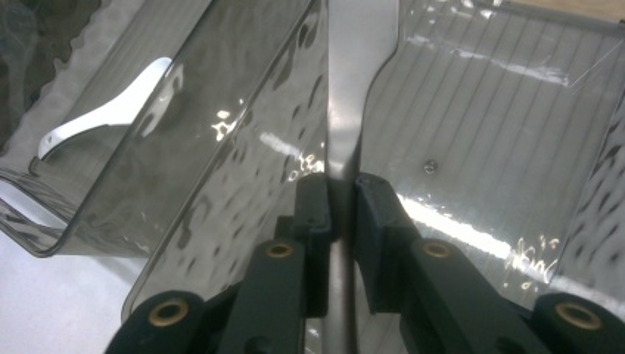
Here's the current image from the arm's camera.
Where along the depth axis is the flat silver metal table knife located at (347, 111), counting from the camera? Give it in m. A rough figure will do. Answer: 0.09
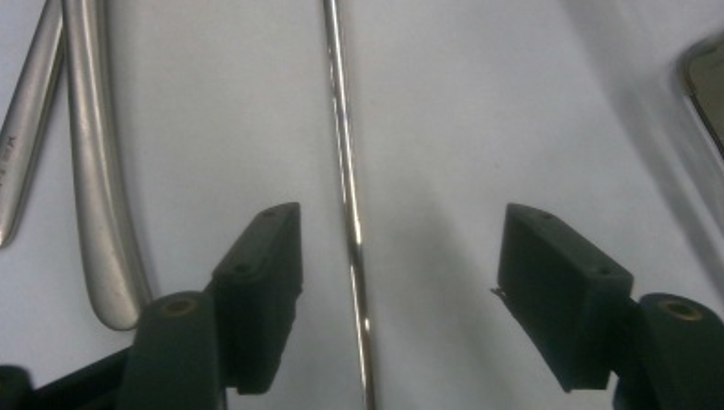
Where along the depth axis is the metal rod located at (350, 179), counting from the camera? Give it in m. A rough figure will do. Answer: 0.13
